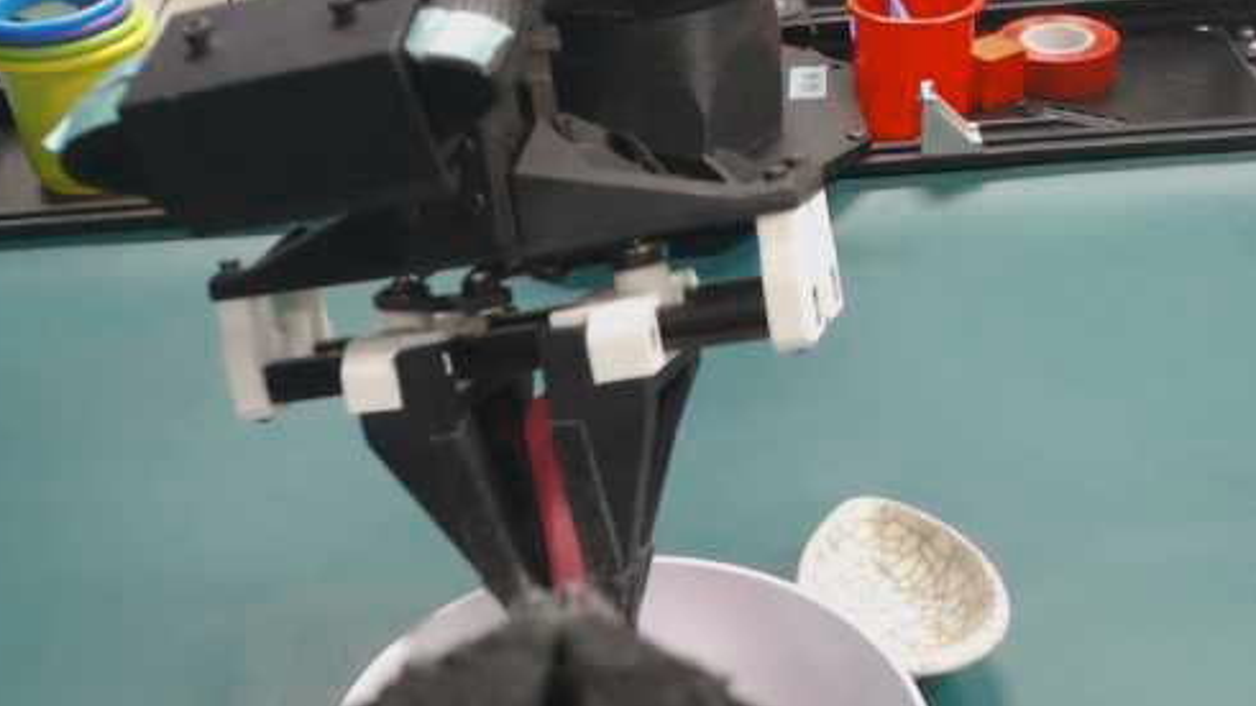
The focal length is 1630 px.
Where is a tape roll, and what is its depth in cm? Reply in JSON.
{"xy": [1060, 42], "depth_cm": 78.5}
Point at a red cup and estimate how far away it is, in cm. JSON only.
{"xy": [911, 52], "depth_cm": 72.6}
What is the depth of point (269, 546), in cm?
56.5
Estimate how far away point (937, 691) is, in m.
0.485
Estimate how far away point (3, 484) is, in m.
0.607
